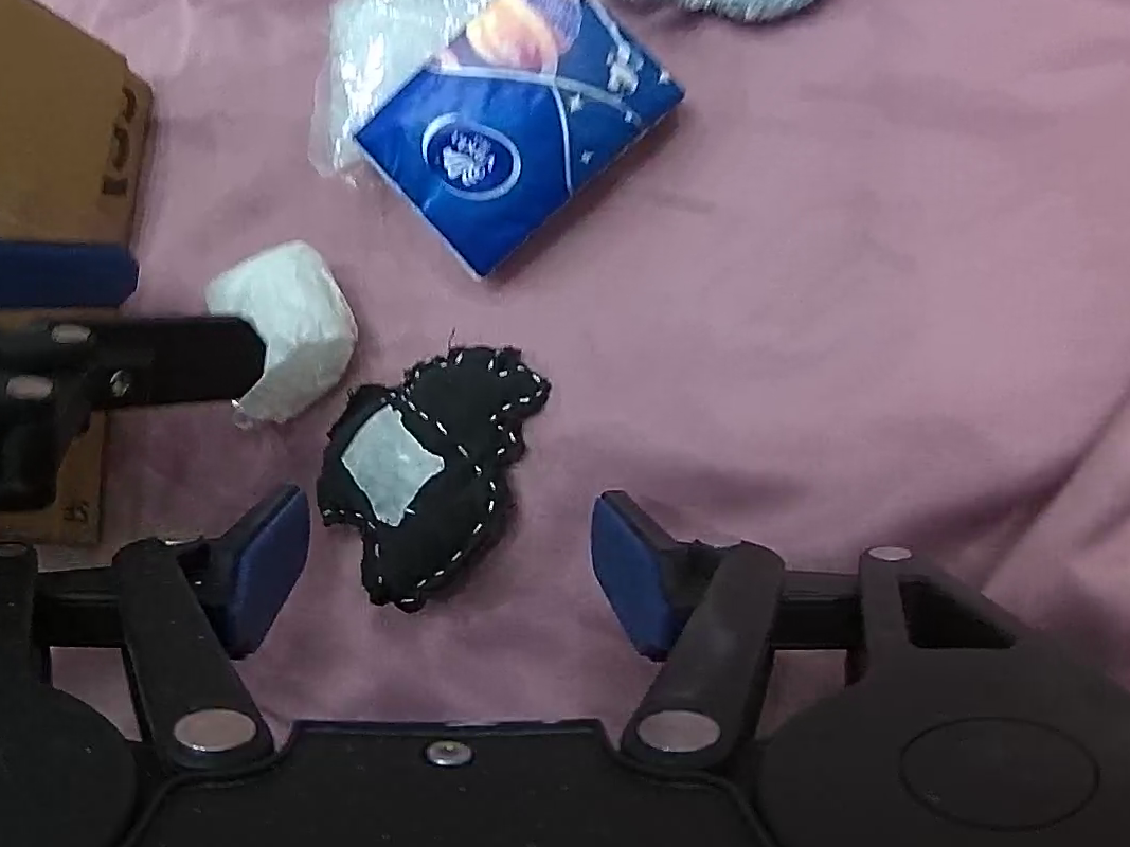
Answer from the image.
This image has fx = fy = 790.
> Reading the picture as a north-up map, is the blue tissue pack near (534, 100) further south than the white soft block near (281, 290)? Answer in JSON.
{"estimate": "no"}
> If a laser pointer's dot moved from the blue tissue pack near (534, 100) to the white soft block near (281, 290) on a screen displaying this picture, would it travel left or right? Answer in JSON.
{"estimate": "left"}
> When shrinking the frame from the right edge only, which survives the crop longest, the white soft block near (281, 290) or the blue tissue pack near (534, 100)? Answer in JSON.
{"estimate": "the white soft block"}
